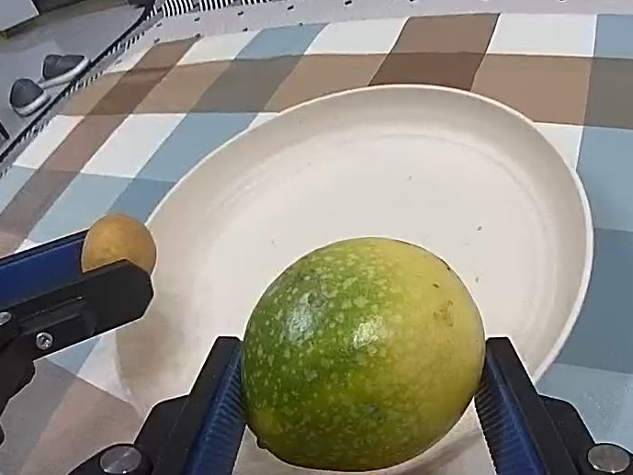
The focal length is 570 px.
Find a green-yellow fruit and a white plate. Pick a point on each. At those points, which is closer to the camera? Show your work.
Green-yellow fruit: pixel (363, 348), depth ≈ 9.2 cm
White plate: pixel (455, 174), depth ≈ 25.5 cm
Depths: 9.2 < 25.5
Closer to the camera: green-yellow fruit
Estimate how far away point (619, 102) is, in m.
0.267
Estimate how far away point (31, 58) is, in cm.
229.9
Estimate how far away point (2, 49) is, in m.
2.728
